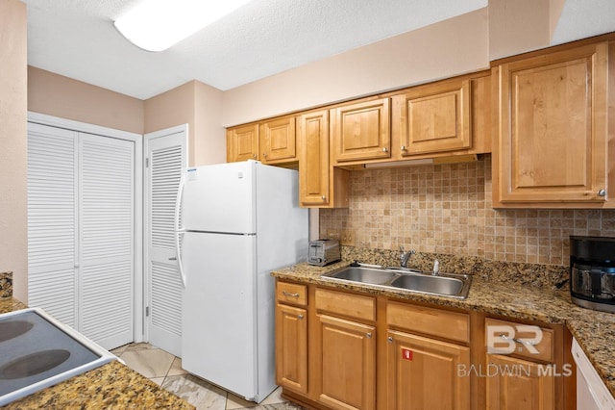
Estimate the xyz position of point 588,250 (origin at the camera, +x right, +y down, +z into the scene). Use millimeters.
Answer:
(1232, 200, 1334)

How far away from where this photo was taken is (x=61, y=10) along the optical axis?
66.7 inches

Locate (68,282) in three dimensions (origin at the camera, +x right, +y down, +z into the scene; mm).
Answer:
(-2018, 654, 2572)

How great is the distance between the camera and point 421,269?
212 cm

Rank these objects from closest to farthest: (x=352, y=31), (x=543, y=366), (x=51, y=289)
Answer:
(x=543, y=366) < (x=352, y=31) < (x=51, y=289)

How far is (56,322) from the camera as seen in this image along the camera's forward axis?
1137mm

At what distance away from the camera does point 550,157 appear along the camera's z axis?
149 centimetres

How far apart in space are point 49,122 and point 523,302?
3.42m

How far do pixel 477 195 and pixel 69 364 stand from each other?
2.13 meters

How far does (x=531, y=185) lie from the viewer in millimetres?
1531

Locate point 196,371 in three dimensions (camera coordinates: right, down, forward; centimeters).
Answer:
(-84, 125, 230)

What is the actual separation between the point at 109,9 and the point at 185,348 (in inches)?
90.8

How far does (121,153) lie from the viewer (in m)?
2.91

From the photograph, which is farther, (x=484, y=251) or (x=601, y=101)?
(x=484, y=251)

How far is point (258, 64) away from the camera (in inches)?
92.1

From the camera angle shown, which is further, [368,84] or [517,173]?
[368,84]

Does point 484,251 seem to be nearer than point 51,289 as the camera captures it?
Yes

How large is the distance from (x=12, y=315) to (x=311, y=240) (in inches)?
73.8

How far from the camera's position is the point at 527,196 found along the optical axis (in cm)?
154

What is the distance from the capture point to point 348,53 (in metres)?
2.15

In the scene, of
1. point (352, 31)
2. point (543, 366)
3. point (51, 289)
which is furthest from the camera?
point (51, 289)

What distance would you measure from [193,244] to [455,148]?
75.1 inches

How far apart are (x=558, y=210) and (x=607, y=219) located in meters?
0.21
